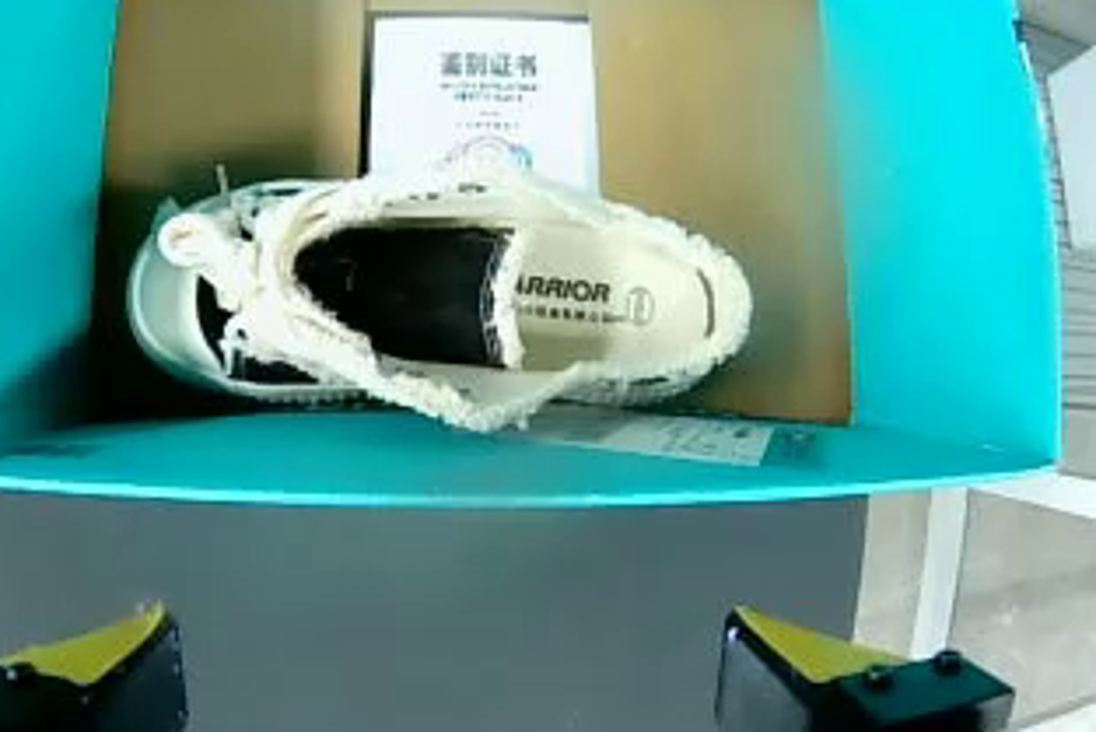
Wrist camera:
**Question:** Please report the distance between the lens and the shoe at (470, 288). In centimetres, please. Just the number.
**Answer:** 27.4

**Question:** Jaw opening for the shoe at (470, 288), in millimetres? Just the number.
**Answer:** 90

